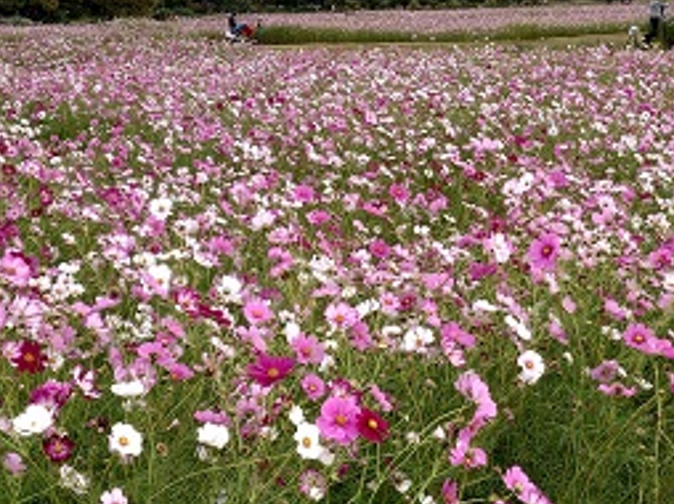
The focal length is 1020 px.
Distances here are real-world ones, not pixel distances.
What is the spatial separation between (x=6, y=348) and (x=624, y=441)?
1.87 metres

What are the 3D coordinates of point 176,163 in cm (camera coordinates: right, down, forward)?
(-139, -79, 897)

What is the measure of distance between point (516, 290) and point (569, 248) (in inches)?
26.8

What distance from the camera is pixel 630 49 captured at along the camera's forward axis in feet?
72.2

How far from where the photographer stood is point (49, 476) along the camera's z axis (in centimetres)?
246

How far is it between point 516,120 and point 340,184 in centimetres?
287

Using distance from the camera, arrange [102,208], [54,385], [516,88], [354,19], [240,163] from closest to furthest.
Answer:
[54,385]
[102,208]
[240,163]
[516,88]
[354,19]

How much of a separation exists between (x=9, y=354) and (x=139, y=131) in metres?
7.99

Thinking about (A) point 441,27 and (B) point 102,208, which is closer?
(B) point 102,208

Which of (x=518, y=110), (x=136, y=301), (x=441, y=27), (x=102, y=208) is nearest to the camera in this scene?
(x=136, y=301)

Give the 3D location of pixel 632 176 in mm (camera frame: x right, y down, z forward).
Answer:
(2373, -609, 8046)

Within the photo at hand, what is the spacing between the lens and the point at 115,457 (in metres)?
2.83

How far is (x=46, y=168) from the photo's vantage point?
7.54 metres

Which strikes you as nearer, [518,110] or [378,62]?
[518,110]

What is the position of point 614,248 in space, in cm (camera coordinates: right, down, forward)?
(127, -2, 463)

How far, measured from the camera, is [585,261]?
161 inches

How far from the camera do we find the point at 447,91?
12.2 m

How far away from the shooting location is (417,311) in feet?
11.7

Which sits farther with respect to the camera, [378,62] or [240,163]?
[378,62]

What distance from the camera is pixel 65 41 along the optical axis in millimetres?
29717

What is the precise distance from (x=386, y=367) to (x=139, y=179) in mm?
4970

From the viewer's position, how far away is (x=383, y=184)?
8.36 meters

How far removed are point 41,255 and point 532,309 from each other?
11.0 ft
